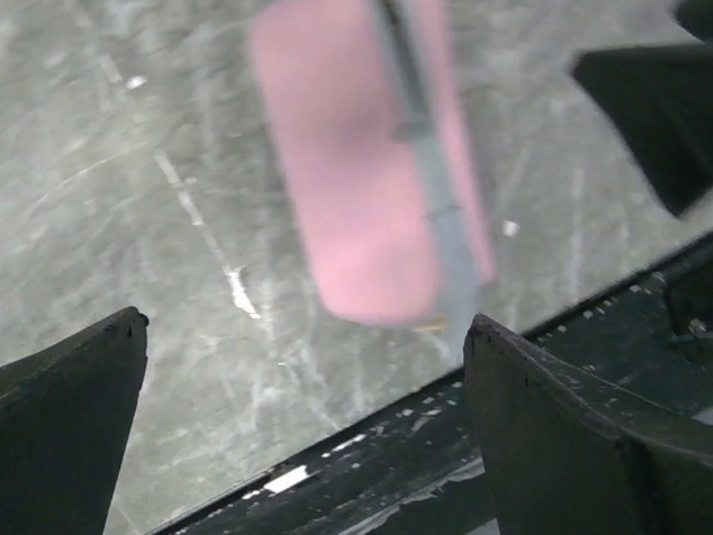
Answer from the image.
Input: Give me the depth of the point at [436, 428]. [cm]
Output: It's roughly 40.1 cm from the lens.
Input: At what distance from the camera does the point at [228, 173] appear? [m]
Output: I'd estimate 0.328 m.
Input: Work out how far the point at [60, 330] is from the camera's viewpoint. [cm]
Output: 33.3 cm, roughly.
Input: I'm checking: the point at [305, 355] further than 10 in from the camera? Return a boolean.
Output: True
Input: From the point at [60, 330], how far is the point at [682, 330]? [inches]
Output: Around 16.4 in, point to point.
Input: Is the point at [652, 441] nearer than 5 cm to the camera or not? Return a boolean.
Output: False
